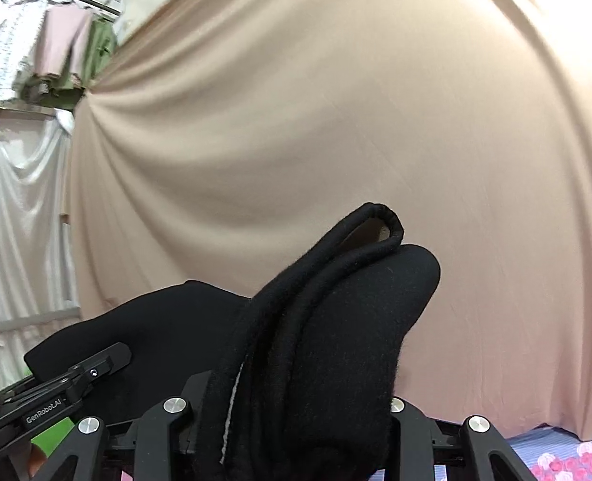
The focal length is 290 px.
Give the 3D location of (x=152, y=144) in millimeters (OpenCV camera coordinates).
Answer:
(-292, -208, 543)

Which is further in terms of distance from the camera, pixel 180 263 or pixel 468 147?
pixel 180 263

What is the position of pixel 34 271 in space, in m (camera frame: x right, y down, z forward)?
(-0.954, 0.075, 0.761)

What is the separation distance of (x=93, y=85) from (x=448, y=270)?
107.2cm

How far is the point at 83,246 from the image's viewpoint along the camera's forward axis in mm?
821

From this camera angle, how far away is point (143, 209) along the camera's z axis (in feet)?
1.96

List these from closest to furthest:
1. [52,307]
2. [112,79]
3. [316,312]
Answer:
[316,312] → [112,79] → [52,307]

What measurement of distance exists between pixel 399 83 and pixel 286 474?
15.73 inches

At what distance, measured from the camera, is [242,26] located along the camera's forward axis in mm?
412

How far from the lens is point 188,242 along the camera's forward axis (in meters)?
0.52

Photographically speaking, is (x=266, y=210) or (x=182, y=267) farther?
(x=182, y=267)

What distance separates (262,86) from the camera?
1.336 feet

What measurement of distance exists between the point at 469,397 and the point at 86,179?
111.1 cm

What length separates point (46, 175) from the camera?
0.84 meters

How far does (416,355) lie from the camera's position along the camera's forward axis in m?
0.33

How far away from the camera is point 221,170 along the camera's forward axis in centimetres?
45.6

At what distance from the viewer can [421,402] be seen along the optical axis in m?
0.33

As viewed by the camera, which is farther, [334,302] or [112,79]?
[112,79]

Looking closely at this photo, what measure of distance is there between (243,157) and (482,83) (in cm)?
35.7

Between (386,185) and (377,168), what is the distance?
0.079 feet

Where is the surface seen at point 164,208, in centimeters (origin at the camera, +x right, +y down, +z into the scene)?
(-26.1, -7.0, 55.0)

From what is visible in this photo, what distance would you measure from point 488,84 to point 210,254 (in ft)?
1.63

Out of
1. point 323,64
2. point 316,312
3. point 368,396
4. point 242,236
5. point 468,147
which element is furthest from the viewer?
point 242,236
